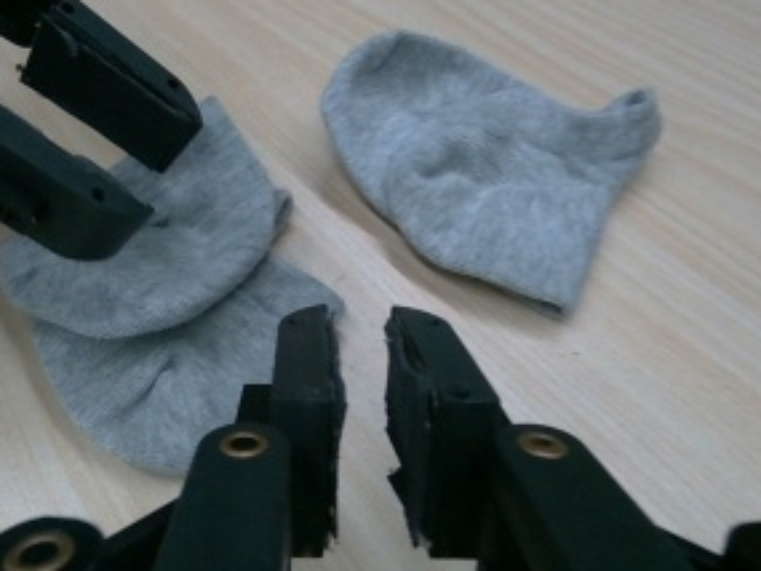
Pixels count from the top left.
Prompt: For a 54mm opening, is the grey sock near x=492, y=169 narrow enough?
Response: no

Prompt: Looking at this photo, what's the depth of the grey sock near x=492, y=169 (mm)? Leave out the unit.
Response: 172

